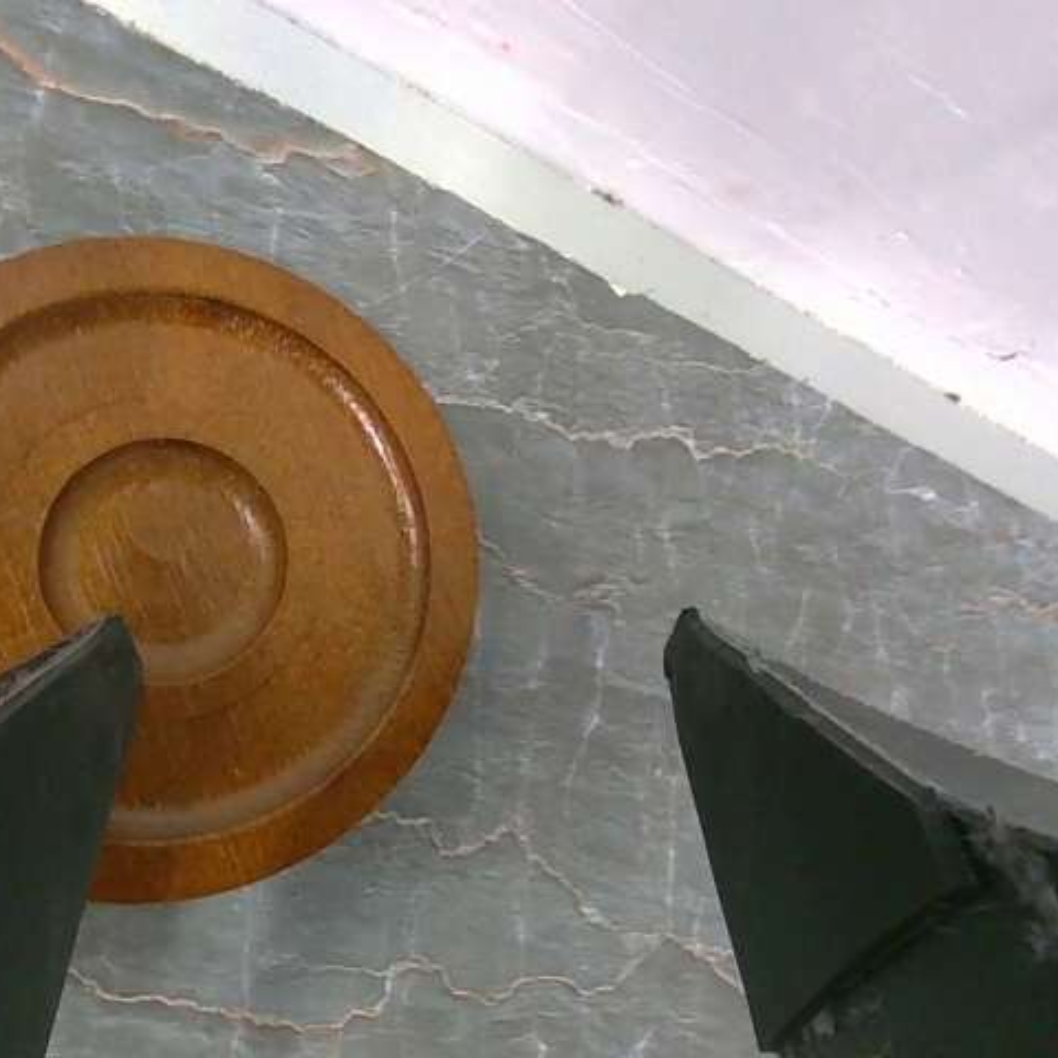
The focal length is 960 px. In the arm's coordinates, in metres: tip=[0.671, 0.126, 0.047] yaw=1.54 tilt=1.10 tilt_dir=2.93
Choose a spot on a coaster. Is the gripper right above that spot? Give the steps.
Coaster: pixel (131, 439)
Spot straight below the gripper: (363, 646)
Offset right in the picture ≈ -0.041 m
Offset up in the picture ≈ 0.033 m
Picture right, in the arm's axes = (cos(yaw), sin(yaw)) = (cos(1.54), sin(1.54)) = (0.031, 1.000)
Picture up, in the arm's axes = (-sin(yaw), cos(yaw)) = (-1.000, 0.031)
Move = offset right · picture right + offset up · picture up = -0.041 · (0.031, 1.000) + 0.033 · (-1.000, 0.031) = (-0.034, -0.040) m
Target = tip + move = (0.671, 0.126) + (-0.034, -0.040) = (0.637, 0.086) m
Length of the move = √((-0.034)² + (-0.040)²) = 0.052 m
Lined up (within 0.02 m)? 0.052 ≥ 0.02, so no
